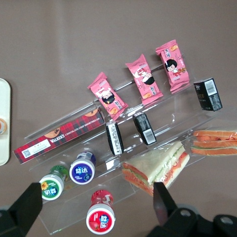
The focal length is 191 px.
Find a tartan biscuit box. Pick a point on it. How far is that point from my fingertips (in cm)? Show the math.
Where the fingertips would meet: pixel (99, 184), depth ~ 15.5 cm
Tartan biscuit box: pixel (62, 138), depth ~ 46.9 cm
Ahead = object depth - fingertip depth = 46.9 - 15.5 = 31.4 cm
Right of the fingertips ~ -11.1 cm
Down from the fingertips ~ -0.6 cm
Distance = sqrt(ahead**2 + right**2 + down**2) = sqrt(31.4**2 + (-11.1)**2 + (-0.6)**2) = 33.3 cm
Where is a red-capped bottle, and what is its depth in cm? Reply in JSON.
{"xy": [100, 217], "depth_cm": 36.5}
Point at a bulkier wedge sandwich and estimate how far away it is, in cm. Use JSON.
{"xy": [156, 166], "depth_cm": 35.8}
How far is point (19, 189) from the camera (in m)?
0.593
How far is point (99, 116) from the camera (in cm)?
46.5
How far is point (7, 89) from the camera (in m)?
0.563
